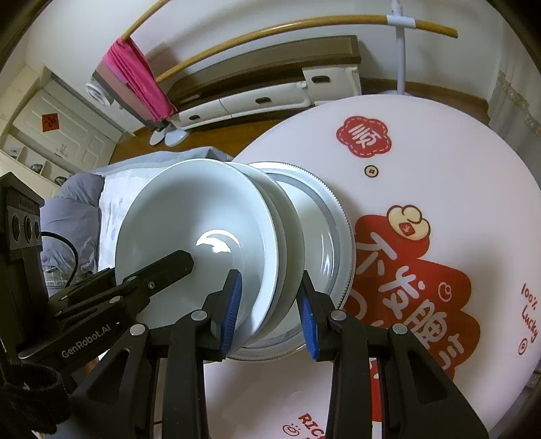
farther of the surface at column 102, row 312 and the surface at column 302, row 356:
the surface at column 302, row 356
farther from viewpoint the surface at column 103, row 201 vs the surface at column 108, row 119:
the surface at column 108, row 119
the surface at column 283, row 327-the surface at column 163, row 74 closer to camera:
the surface at column 283, row 327
estimated depth of the surface at column 306, row 186:
19.4 cm
straight-line distance the surface at column 103, row 201 to the surface at column 102, row 312:
122.1 cm
